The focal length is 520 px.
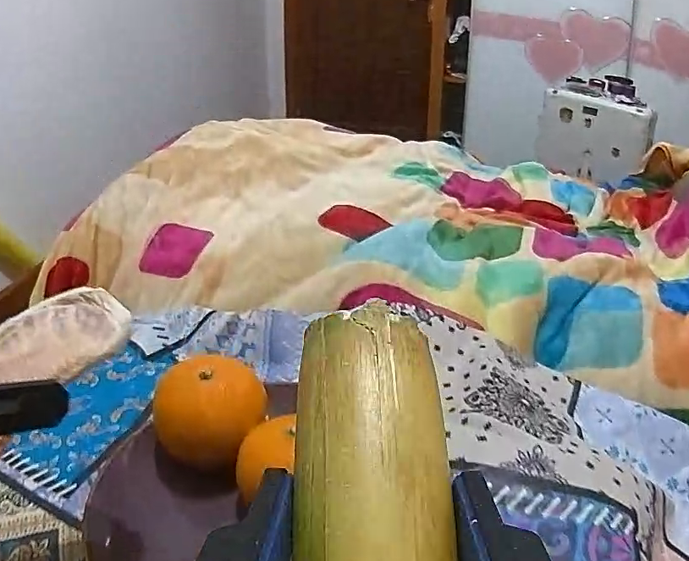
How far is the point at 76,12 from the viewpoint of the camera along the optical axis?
4.509 feet

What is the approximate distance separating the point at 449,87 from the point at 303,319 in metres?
1.73

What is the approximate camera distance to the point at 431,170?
2.989 ft

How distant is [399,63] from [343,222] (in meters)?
2.09

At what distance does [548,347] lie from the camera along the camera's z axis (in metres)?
0.50

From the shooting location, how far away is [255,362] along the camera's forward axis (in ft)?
1.62

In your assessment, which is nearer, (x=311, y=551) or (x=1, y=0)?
(x=311, y=551)

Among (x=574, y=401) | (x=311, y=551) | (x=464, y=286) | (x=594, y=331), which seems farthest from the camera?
(x=464, y=286)

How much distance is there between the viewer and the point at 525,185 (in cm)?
96.3

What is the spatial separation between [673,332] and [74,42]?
174.3cm

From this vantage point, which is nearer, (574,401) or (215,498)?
(215,498)

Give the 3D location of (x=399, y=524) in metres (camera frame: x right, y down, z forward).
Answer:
(0.010, 0.045, 0.090)

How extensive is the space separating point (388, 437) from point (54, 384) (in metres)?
0.13

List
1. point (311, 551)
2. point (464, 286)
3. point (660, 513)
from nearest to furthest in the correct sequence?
point (311, 551) → point (660, 513) → point (464, 286)

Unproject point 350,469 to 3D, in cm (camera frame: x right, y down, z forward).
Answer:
(0.1, 3.7, 9.9)

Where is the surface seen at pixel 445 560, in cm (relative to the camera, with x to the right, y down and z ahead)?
(1.9, 5.3, 8.9)

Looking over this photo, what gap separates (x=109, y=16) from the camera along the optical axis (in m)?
1.52

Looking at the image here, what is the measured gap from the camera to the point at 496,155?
1971 mm

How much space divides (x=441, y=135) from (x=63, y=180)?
1408 millimetres

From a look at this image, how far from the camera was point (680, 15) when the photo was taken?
1460mm

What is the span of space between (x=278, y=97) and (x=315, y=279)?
8.150 feet

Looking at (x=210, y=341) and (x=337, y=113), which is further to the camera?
(x=337, y=113)

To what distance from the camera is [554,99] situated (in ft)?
4.97
